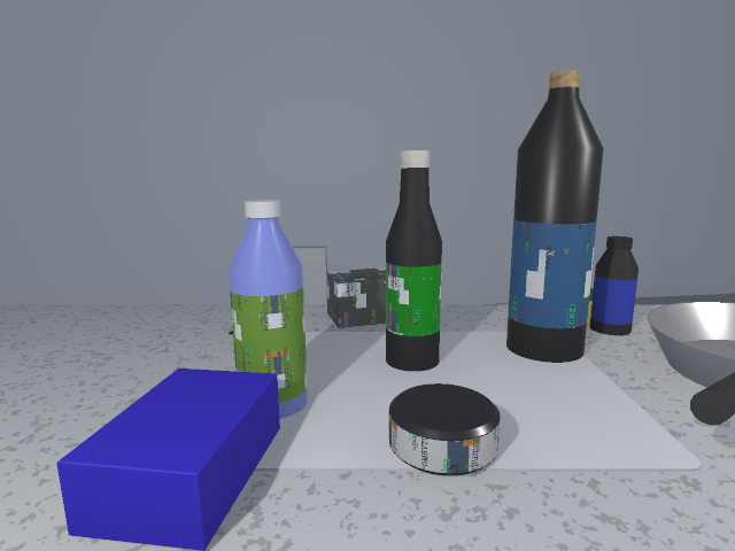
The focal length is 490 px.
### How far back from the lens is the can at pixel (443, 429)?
roughly 344 mm

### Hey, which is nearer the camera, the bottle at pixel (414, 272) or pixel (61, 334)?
the bottle at pixel (414, 272)

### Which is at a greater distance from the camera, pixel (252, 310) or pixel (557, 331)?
pixel (557, 331)

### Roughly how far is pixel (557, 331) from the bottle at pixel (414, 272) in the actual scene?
roughly 178 mm

